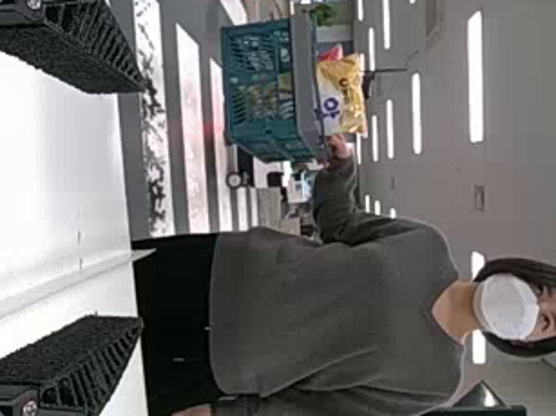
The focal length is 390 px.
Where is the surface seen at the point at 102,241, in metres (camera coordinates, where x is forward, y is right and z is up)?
(0.593, -0.263, -0.050)

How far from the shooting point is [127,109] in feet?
7.386

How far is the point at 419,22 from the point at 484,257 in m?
3.817

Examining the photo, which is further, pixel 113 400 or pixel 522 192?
pixel 522 192

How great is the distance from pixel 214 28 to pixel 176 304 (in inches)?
158.17

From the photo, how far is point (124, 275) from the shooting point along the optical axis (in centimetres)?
64.3

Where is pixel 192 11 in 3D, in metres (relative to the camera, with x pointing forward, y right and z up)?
(3.507, -0.761, 1.765)

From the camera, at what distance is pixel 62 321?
19.38 inches

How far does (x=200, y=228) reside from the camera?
11.463ft

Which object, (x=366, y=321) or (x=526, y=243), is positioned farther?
(x=526, y=243)

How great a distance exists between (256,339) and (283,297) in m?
0.105

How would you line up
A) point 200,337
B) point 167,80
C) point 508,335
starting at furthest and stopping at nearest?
point 167,80, point 200,337, point 508,335

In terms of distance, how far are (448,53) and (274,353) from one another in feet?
16.217

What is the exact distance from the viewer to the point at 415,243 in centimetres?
90.7

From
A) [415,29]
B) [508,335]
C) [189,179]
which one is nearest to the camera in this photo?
[508,335]

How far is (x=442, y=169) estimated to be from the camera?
16.754ft

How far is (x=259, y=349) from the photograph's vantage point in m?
0.840

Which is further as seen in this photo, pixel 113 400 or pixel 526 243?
pixel 526 243

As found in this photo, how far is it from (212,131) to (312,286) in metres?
3.389

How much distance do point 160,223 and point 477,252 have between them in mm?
3257

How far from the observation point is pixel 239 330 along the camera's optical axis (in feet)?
2.803

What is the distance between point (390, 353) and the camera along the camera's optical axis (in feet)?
2.713

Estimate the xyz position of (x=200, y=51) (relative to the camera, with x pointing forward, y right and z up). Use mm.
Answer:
(3665, -725, 1466)
